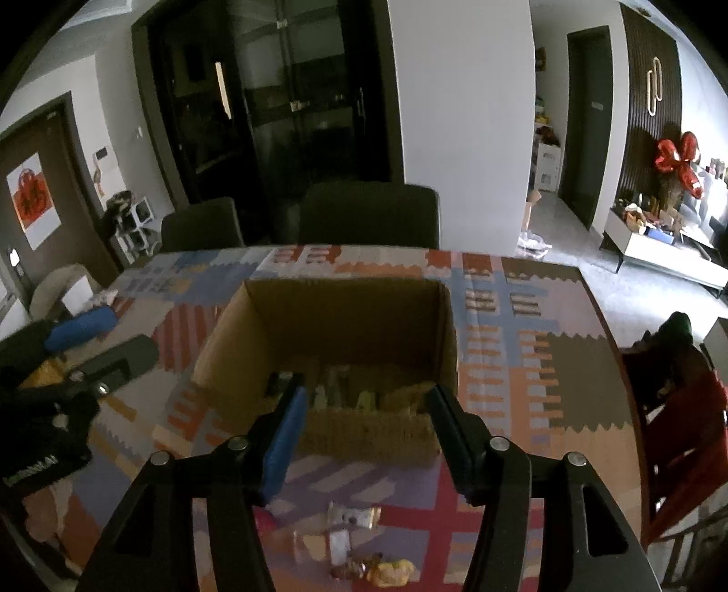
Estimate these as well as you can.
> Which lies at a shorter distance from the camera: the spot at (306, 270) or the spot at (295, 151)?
The spot at (306, 270).
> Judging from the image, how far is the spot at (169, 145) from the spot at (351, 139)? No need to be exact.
50 inches.
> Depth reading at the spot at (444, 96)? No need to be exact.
35 inches.
